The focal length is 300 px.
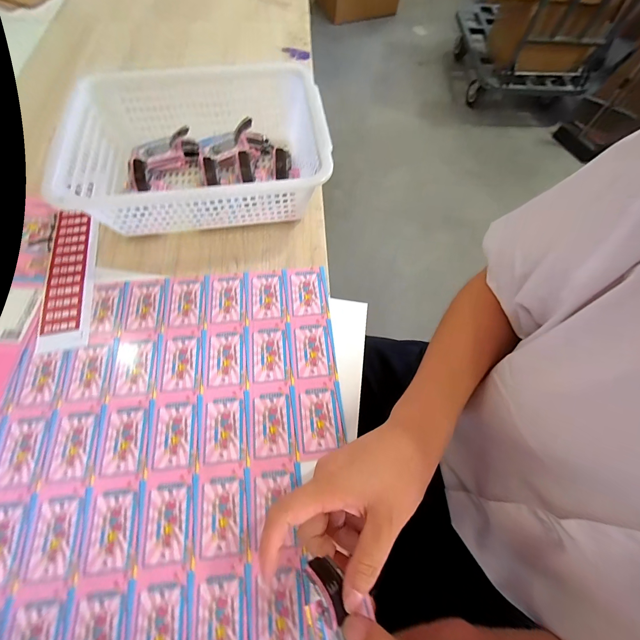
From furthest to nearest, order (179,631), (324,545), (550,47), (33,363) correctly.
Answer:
(550,47), (33,363), (179,631), (324,545)

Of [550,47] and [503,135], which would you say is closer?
[550,47]

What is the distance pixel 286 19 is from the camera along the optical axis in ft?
2.435

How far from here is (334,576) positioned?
232 millimetres

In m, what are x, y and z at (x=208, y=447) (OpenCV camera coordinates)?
(-0.124, 0.142, 0.339)

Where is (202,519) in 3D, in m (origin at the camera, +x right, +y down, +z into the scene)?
(-0.121, 0.206, 0.313)

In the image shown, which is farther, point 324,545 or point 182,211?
point 182,211

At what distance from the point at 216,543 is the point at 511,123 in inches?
92.14

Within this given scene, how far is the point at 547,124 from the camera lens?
5.790ft

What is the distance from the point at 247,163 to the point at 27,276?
352 mm

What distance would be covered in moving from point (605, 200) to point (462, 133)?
6.217ft

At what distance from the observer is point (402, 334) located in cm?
127.8

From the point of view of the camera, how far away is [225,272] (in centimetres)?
43.6

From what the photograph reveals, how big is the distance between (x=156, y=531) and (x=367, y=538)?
0.729ft

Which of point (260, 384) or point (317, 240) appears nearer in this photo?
point (260, 384)

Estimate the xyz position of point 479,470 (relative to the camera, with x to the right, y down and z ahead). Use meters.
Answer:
(0.182, 0.172, 0.346)

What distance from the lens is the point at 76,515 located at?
309mm

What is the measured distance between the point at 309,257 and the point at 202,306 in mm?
166

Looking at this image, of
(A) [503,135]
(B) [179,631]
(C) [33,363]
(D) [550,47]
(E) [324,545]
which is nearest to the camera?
(E) [324,545]

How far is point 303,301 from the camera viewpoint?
1.376 feet

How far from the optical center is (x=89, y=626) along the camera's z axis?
0.902 feet

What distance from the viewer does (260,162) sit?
0.529m

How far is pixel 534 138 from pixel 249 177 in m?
1.976
